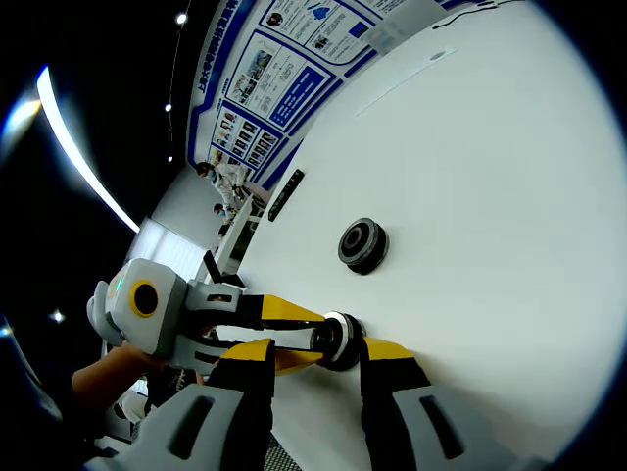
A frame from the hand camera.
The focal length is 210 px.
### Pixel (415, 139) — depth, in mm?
Pixel (415, 139) sits about 190 mm away.

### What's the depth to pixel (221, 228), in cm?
About 291.0 cm from the camera.

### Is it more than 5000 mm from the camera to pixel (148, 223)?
No.

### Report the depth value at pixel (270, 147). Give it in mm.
About 2896 mm.

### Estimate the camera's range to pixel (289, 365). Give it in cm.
Close to 12.0 cm.

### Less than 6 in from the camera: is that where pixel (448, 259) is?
Yes.

